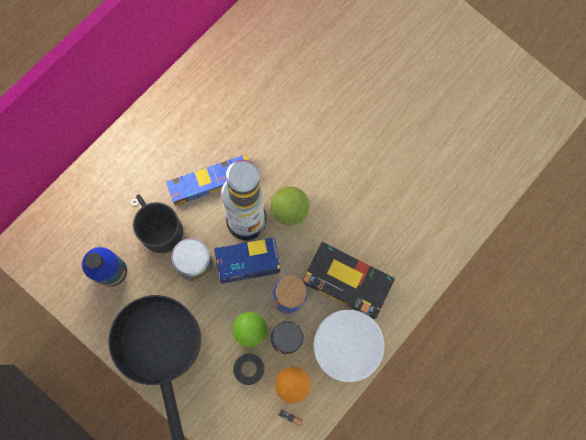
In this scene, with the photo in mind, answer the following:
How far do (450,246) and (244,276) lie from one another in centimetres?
45.9

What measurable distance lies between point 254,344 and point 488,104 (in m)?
0.759

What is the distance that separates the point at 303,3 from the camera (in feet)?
5.138

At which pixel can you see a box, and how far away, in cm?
(200, 181), 143.0 cm

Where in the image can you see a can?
[243,183]

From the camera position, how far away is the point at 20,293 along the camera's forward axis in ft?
7.447

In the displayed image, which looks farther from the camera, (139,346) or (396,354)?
(396,354)

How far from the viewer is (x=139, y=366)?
4.533 ft

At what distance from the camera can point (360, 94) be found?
152.9 cm

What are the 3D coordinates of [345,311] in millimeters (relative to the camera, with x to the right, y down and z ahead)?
(109, 189, 1400)

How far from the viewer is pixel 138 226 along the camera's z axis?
1.402m

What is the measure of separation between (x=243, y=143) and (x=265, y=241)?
248 mm

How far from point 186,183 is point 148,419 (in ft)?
3.589

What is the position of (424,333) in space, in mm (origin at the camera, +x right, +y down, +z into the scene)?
(453, 390, 2315)

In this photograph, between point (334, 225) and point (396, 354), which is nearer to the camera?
point (334, 225)

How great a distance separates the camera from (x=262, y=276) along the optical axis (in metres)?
1.434

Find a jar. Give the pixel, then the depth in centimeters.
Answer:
[287,337], 130.1 centimeters

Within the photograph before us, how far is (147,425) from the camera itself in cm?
220.8

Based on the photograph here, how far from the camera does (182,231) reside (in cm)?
143.3
